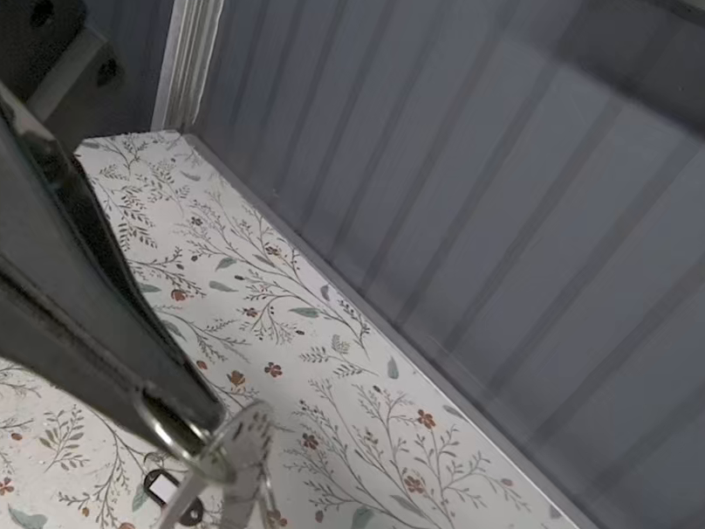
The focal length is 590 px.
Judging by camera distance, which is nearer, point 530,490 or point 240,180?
point 530,490

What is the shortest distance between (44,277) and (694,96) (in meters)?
0.501

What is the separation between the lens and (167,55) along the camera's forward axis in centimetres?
79.5

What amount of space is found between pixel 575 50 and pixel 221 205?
0.379m

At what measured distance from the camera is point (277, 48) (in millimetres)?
728

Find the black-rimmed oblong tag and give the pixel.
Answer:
(161,489)

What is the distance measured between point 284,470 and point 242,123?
1.572 ft

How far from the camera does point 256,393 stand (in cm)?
50.6

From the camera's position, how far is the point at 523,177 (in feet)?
1.888

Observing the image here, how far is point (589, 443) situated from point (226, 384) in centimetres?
32.4

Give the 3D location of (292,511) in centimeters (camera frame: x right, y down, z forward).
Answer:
(-4.7, 17.3, 43.4)

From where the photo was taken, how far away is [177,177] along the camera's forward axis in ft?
2.338

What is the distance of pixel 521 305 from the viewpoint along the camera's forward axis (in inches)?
23.59

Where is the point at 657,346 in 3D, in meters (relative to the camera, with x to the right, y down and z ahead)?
(0.225, 0.062, 0.536)

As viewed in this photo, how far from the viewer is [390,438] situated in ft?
1.754

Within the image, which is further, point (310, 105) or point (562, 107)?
point (310, 105)

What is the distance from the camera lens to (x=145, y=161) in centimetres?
71.6

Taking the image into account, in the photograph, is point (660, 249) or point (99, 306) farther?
point (660, 249)
